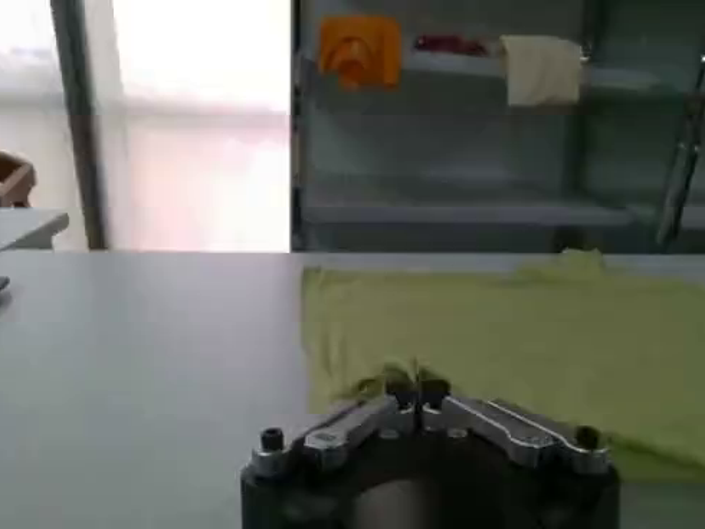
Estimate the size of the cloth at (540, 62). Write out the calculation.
Real size: about 15.3 cm
Endpoints: (540, 36), (540, 104)
Apparent size = 104 - 36 = 68 px
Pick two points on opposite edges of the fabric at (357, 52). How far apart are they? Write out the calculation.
Real size: about 17.8 cm
Endpoints: (320, 52), (400, 52)
Apparent size = 400 - 320 = 80 px
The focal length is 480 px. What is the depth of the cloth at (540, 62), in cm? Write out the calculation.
Depth = focal length * real size / apparent size = 480 * 15.3 / 68 = 108.0 cm
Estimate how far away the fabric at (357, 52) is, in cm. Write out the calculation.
Depth = focal length * real size / apparent size = 480 * 17.8 / 80 = 106.8 cm
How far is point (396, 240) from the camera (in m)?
1.557
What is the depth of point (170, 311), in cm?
44.8
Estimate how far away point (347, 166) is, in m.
1.478
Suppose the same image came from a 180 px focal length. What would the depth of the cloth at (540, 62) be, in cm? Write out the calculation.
Depth = focal length * real size / apparent size = 180 * 15.3 / 68 = 40.5 cm
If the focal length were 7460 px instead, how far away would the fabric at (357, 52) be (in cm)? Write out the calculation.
Depth = focal length * real size / apparent size = 7460 * 17.8 / 80 = 1659.8 cm
